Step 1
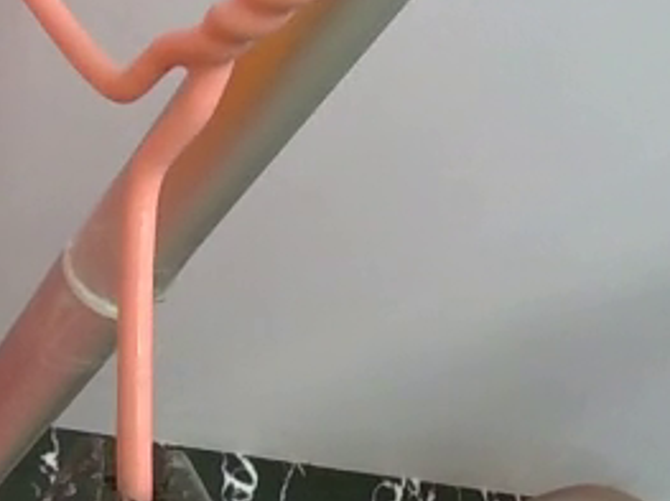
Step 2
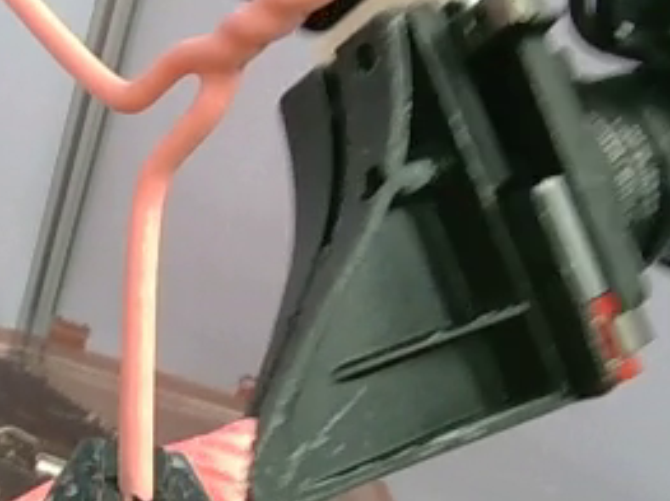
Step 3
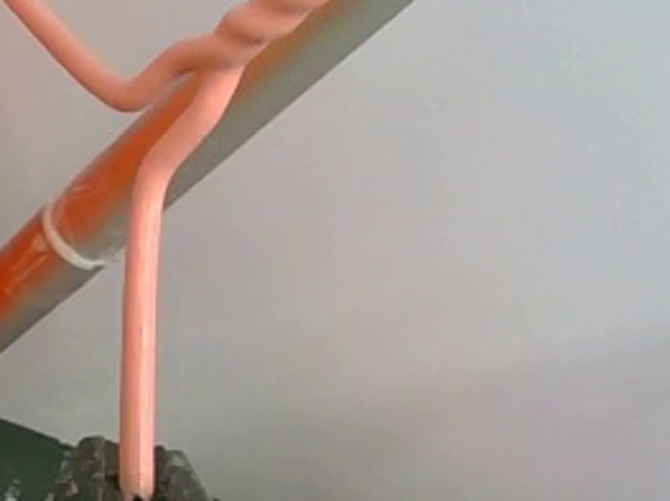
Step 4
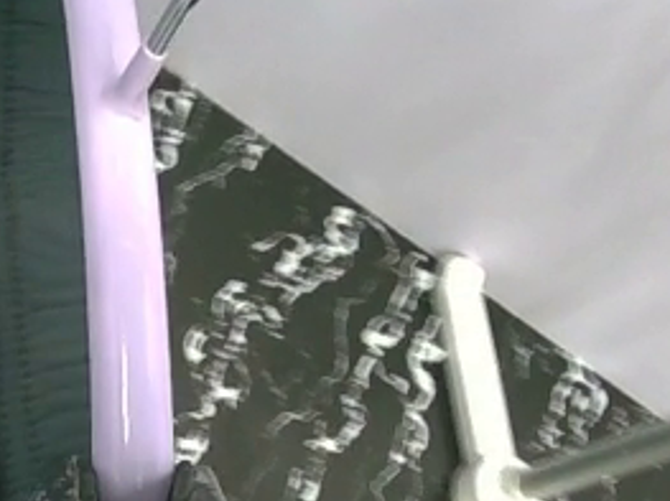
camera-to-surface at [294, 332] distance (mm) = 734
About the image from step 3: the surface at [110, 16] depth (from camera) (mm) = 403
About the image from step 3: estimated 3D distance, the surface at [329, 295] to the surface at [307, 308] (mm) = 17
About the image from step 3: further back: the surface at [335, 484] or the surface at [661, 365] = surface at [335, 484]
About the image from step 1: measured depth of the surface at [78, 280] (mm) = 188
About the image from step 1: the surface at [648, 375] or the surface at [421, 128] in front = surface at [421, 128]
